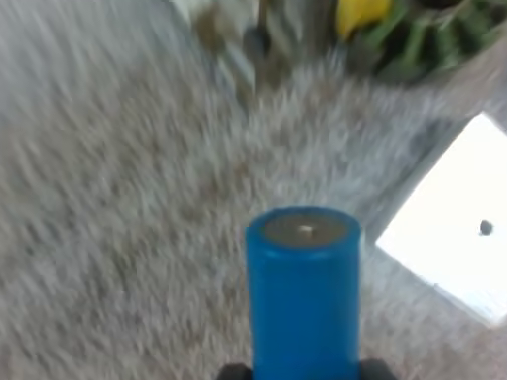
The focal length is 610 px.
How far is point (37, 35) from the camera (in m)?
0.179
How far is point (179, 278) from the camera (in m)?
0.190
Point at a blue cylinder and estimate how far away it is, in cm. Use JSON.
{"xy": [303, 250], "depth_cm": 7.5}
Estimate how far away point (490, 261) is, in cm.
15.7
